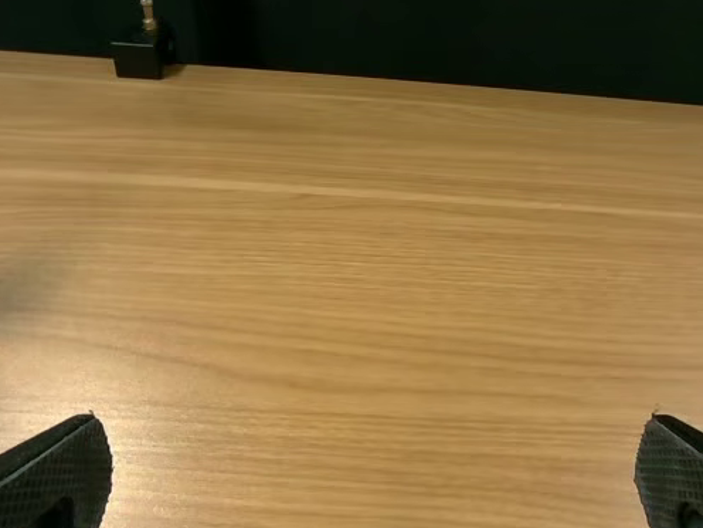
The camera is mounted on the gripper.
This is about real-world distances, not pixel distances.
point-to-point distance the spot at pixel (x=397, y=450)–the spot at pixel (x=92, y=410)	143 mm.
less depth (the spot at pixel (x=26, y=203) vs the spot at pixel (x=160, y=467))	The spot at pixel (x=160, y=467).
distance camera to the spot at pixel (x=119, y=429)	254 mm.
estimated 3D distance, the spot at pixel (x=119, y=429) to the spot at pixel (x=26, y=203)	211 mm.
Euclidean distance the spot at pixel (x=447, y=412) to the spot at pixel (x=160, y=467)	133 mm.
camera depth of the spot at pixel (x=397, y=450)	253 mm.
